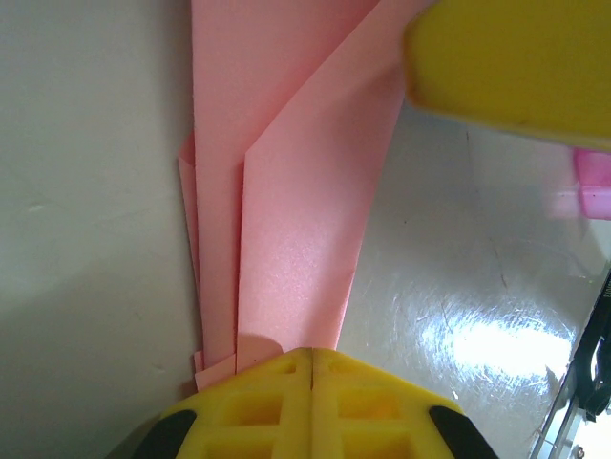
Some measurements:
shallower of the spot at (402, 319) and the spot at (395, 404) - The spot at (395, 404)
depth at the spot at (299, 412) - 6.3cm
3D distance between the spot at (491, 432) and the spot at (285, 142) - 18.0cm
the spot at (491, 432) distance from lens - 18.2cm
depth at the spot at (515, 427) - 20.3cm
